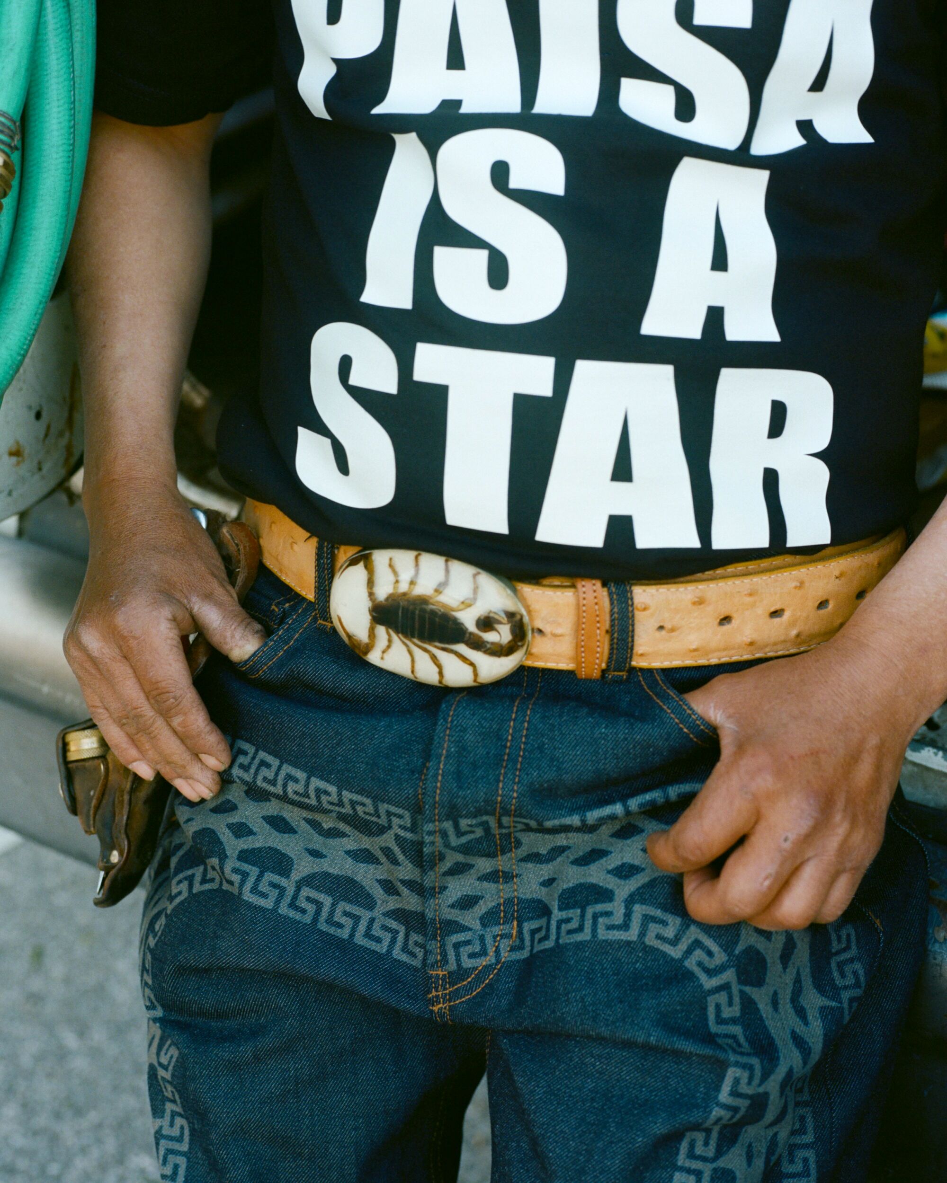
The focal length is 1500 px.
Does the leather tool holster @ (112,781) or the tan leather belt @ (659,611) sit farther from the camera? The leather tool holster.
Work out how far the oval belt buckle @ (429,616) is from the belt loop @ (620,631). ~8.7 cm.
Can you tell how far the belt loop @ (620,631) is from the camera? ~67.6 cm.
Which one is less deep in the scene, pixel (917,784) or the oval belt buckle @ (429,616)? The oval belt buckle @ (429,616).
